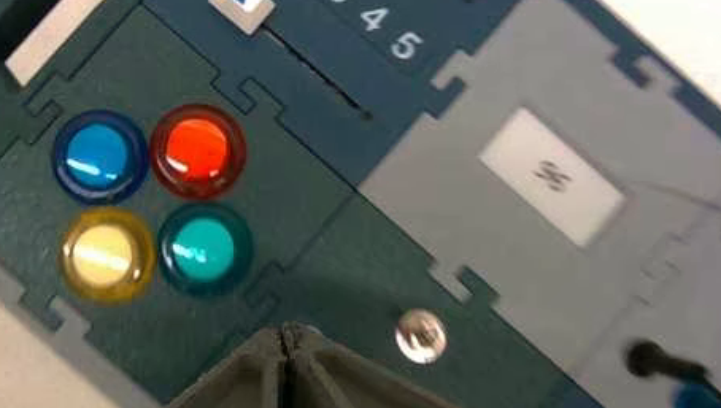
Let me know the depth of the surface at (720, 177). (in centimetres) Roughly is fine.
About 27 centimetres.
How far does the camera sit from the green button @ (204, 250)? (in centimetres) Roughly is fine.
About 22 centimetres.
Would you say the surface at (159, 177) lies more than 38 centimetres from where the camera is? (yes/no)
No.
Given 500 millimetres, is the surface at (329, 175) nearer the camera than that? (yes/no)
Yes.
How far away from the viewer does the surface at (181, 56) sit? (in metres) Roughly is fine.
About 0.23 metres.
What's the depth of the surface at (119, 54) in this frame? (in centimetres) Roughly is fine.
About 22 centimetres.
